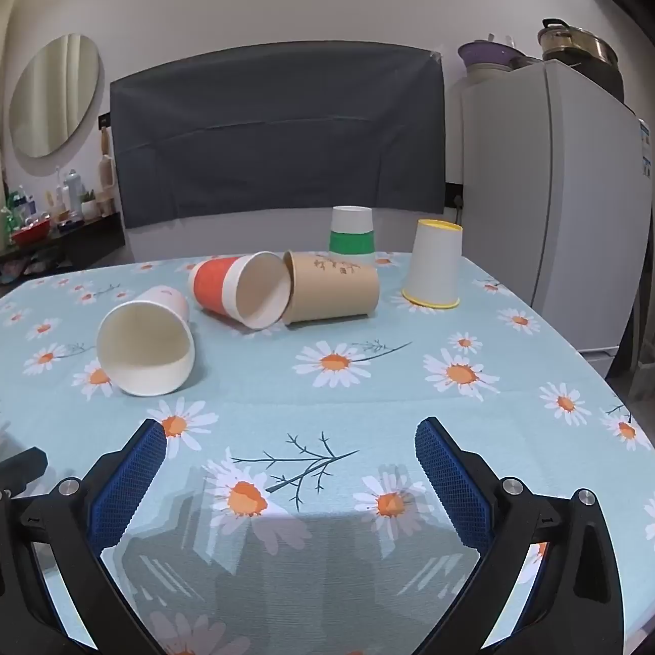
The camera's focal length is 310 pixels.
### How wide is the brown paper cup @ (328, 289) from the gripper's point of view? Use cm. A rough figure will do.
5 centimeters

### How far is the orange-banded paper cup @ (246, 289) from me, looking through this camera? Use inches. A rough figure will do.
11 inches

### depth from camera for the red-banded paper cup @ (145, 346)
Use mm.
235 millimeters

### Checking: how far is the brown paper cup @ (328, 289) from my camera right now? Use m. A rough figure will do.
0.27 meters

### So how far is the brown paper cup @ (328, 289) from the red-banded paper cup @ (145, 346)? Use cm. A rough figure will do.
16 centimeters

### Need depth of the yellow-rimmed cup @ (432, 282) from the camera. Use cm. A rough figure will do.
32 centimeters

